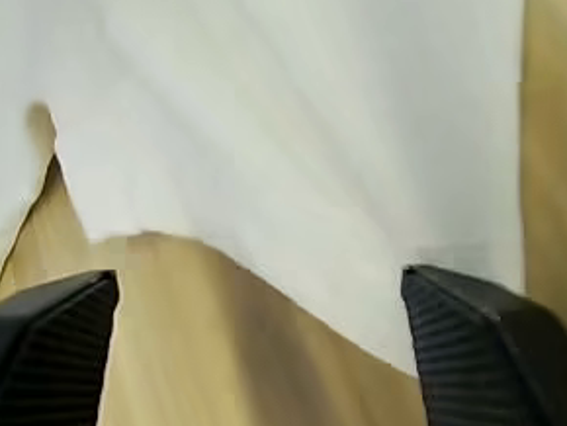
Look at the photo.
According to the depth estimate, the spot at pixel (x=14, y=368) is 63 millimeters from the camera.
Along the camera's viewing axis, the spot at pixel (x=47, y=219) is 227 millimeters out.
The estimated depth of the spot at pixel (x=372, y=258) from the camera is 113 millimeters.
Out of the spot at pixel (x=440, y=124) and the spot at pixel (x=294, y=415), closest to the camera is the spot at pixel (x=440, y=124).
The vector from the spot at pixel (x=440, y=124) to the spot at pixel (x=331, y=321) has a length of 45 millimeters.
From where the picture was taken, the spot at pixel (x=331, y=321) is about 121 millimeters away.
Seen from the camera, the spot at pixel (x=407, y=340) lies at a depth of 108 millimeters.
